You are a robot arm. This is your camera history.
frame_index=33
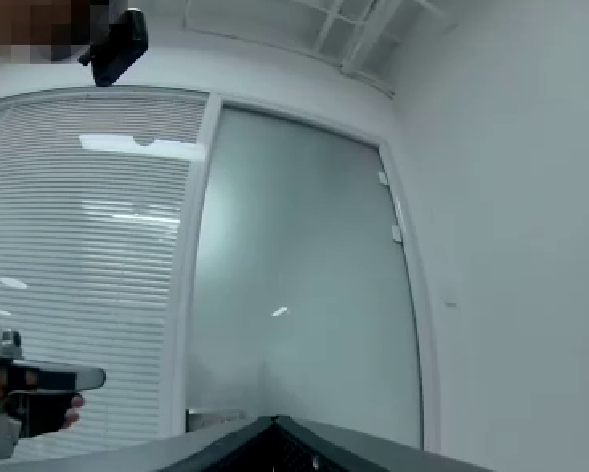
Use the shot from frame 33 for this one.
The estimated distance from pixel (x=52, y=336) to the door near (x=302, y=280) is 79.7 centimetres.
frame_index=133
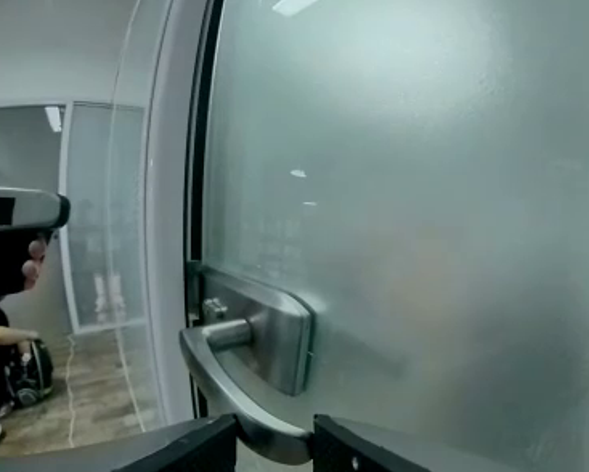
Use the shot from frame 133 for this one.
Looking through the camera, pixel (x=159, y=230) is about 23.6 centimetres away.
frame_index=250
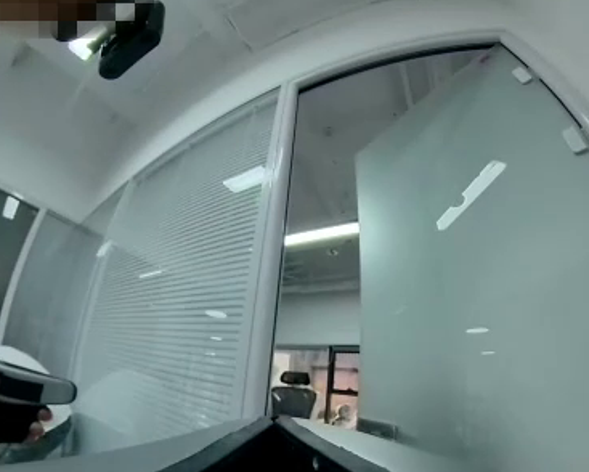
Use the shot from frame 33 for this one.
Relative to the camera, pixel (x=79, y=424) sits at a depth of 34.0 centimetres.
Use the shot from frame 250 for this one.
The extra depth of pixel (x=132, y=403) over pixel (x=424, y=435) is 21.7 centimetres.
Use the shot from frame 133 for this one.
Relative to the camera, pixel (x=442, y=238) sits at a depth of 10.4 centimetres.
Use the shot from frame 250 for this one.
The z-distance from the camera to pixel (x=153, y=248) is 88.8 centimetres.
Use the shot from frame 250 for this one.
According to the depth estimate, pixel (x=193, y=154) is 114.0 centimetres from the camera.
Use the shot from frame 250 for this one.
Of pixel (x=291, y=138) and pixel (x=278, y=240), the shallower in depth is pixel (x=278, y=240).
